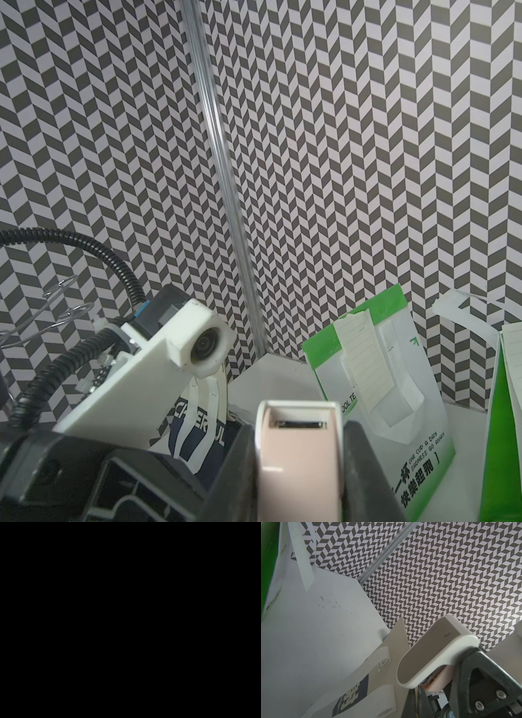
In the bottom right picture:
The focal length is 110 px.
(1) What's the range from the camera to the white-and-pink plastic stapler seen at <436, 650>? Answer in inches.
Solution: 2.6
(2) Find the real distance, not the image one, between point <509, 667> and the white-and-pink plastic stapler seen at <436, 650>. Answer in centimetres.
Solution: 10.4
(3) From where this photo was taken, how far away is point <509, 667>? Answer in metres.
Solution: 0.094
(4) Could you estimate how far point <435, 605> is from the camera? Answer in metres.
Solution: 0.634
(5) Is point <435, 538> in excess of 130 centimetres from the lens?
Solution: no
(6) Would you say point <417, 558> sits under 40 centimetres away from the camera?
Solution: no
